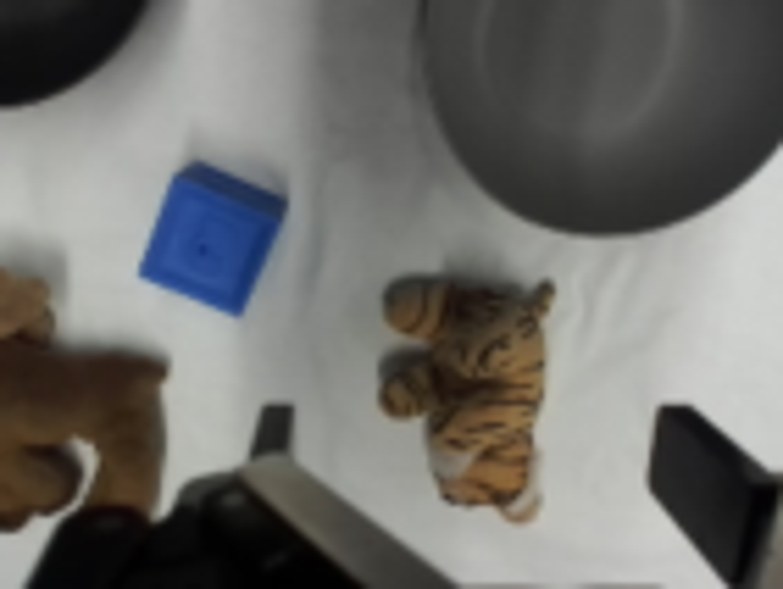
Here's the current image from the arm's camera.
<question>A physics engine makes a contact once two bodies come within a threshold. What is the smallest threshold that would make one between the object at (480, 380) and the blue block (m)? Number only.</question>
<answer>0.075</answer>
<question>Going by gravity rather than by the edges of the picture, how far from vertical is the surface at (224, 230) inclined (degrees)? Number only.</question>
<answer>89</answer>
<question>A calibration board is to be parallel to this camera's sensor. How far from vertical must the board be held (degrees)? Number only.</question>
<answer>73</answer>
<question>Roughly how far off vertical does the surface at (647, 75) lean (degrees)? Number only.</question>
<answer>86</answer>
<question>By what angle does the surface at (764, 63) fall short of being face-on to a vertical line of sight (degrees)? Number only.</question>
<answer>41</answer>
